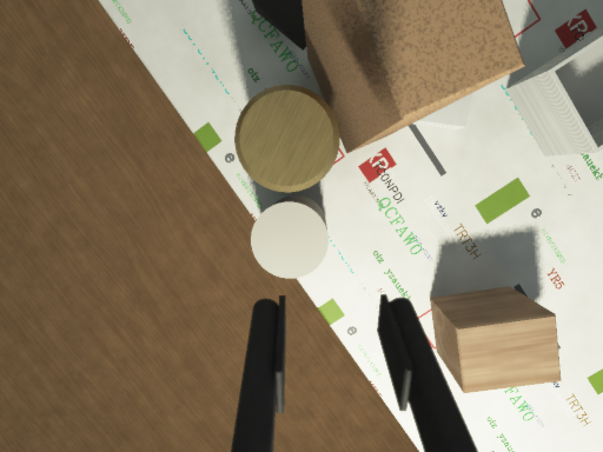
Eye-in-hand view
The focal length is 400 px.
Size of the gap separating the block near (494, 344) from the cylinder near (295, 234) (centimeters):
12 cm
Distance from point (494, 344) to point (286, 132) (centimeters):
22 cm
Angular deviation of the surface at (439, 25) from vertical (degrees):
90°
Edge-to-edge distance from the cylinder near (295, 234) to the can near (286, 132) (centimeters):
1 cm
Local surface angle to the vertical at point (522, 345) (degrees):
90°
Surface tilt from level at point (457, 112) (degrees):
0°
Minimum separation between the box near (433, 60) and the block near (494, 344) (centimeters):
16 cm
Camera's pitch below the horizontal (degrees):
82°
